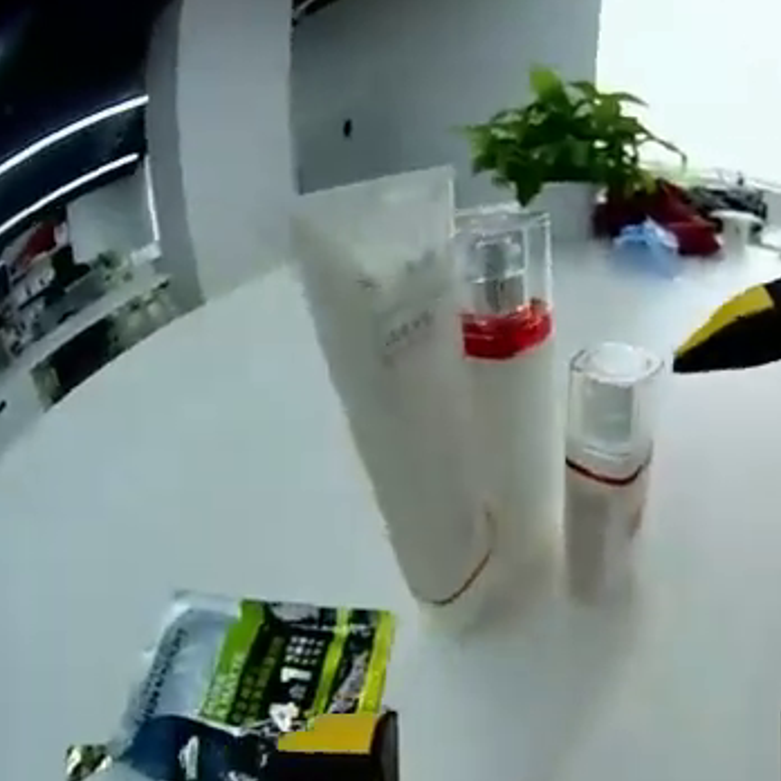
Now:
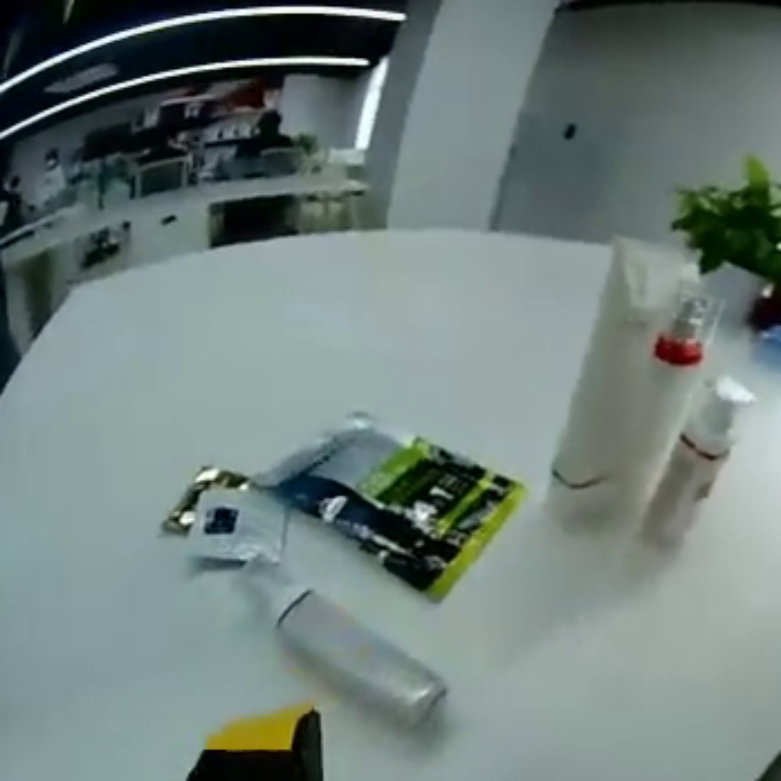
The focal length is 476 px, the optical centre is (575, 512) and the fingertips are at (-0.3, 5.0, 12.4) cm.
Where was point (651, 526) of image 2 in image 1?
[581, 586]
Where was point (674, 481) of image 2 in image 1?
[587, 526]
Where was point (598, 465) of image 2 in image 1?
[466, 557]
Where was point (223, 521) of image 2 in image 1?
out of view
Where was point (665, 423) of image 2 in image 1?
[532, 437]
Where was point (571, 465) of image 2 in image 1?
[425, 579]
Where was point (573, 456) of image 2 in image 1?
[420, 565]
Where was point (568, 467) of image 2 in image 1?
[425, 582]
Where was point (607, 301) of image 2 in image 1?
[327, 319]
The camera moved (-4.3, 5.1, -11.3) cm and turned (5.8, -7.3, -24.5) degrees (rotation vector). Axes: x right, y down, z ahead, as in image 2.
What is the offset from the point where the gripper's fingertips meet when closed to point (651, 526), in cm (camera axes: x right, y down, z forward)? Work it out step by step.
In image 1: (581, 586)
Lens distortion: small
Corrected for the turn = (581, 586) rotated by (-5.8, 7.3, 24.5) degrees = (598, 644)
Disparity in y = 644 - 526 = 118 px
Pixels from centre = 644 - 512 = 132 px
Depth = (focal length * move down - pixels from centre * move ahead) / disparity = (476 * 5.1 - 132 * (-11.3)) / 118 = (2427.6 - (-1491.6)) / 118 = 3919.2 / 118 = 33.2 cm
Right of the camera = (x - centre x) * depth / focal length = (651 - 575) * 33.2 / 476 = 5.3 cm
Down from the camera = (y - centre y) * depth / focal length = (526 - 512) * 33.2 / 476 = 1.0 cm
Offset = (right, down, depth) - fingertips = (5.3, 1.0, 33.2) - (-0.3, 5.0, 12.4) = (5.6, -4.0, 20.8) cm
Between the fingers? no
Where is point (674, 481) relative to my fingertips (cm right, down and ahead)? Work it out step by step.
In image 1: (587, 526)
Lens distortion: small
Corrected for the turn = (587, 526) rotated by (-5.8, 7.3, 24.5) degrees = (629, 590)
Disparity in y = 590 - 481 = 109 px
Pixels from centre = 590 - 512 = 78 px
Depth = (focal length * move down - pixels from centre * move ahead) / disparity = (476 * 5.1 - 78 * (-11.3)) / 109 = (2427.6 - (-881.4)) / 109 = 3309 / 109 = 30.4 cm
Right of the camera = (x - centre x) * depth / focal length = (674 - 575) * 30.4 / 476 = 6.3 cm
Down from the camera = (y - centre y) * depth / focal length = (481 - 512) * 30.4 / 476 = -2.0 cm
Offset = (right, down, depth) - fingertips = (6.3, -2.0, 30.4) - (-0.3, 5.0, 12.4) = (6.6, -7.0, 18.0) cm
Between the fingers? no
